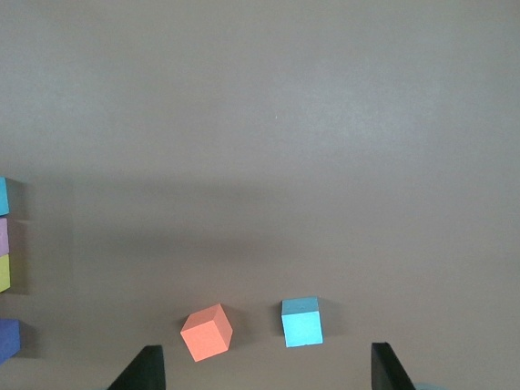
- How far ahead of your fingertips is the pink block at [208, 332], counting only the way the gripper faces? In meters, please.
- approximately 0.390 meters
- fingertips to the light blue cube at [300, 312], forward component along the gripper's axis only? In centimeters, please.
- approximately 40.1 centimeters
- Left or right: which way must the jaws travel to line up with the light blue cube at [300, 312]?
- right
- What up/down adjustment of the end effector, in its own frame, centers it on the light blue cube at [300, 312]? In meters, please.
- 0.138 meters down
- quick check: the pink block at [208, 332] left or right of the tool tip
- left
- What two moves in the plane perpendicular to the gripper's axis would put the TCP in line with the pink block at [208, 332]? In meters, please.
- 0.121 meters left; 0.168 meters down
